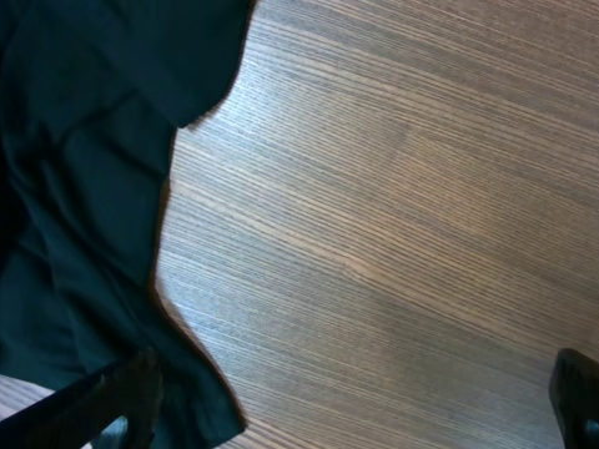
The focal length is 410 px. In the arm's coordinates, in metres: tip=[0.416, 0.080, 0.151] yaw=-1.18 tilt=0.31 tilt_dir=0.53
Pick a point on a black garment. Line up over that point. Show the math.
Black garment: pixel (90, 74)
Going straight down, the gripper lands at: (368, 241)
Gap right in the image ≈ -0.162 m
Gap up in the image ≈ 0.099 m
Image right, in the arm's axes = (cos(yaw), sin(yaw)) = (cos(-1.18), sin(-1.18)) = (0.381, -0.925)
Image up, in the arm's axes = (-sin(yaw), cos(yaw)) = (0.925, 0.381)
Move = gap right × image right + gap up × image up = -0.162 × (0.381, -0.925) + 0.099 × (0.925, 0.381) = (0.030, 0.188) m
Target = tip + move = (0.416, 0.080) + (0.030, 0.188) = (0.446, 0.268) m
Distance to move = √(0.030² + 0.188²) = 0.190 m
Lined up before moving (within 0.02 m)? 0.190 ≥ 0.02, so no
